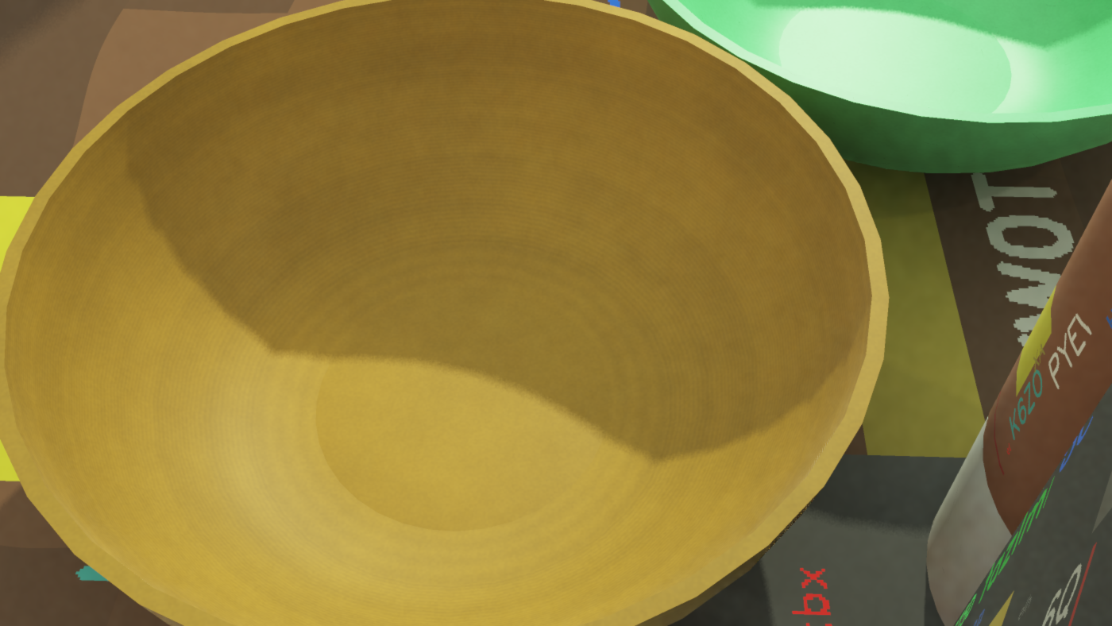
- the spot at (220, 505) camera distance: 0.22m
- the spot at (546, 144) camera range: 0.27m
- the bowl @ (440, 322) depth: 0.26m
